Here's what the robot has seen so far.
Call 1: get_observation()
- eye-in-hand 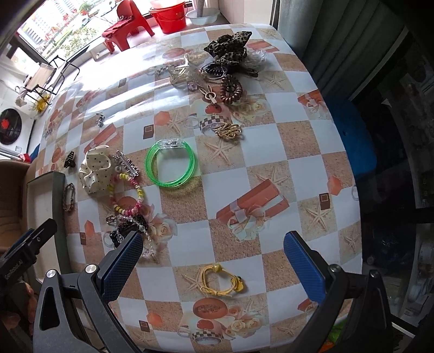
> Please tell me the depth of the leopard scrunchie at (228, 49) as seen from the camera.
Roughly 23.7 cm from the viewpoint.
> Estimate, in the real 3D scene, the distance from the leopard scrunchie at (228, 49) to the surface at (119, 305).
About 52.6 cm, straight-line.
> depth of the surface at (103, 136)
Roughly 27.5 cm from the viewpoint.
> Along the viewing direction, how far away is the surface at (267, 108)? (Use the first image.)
It's 25.0 cm away.
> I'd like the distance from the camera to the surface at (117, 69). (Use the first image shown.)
Roughly 30.1 cm from the viewpoint.
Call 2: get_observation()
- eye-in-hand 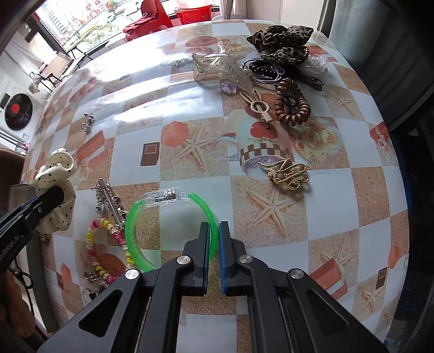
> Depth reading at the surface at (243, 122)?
It's roughly 15.8 cm from the lens.
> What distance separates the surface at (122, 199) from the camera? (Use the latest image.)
It's roughly 15.5 cm from the lens.
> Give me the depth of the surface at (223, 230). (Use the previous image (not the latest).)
The surface at (223, 230) sits about 22.8 cm away.
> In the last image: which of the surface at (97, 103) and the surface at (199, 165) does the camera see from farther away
The surface at (97, 103), by depth.
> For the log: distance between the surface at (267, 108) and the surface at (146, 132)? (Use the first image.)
Best guess: 21.3 cm.
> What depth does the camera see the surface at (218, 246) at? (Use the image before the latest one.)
Roughly 22.4 cm.
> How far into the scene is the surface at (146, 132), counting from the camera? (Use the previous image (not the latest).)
Roughly 26.4 cm from the viewpoint.
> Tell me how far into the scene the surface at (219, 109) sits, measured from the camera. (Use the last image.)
16.5 cm.
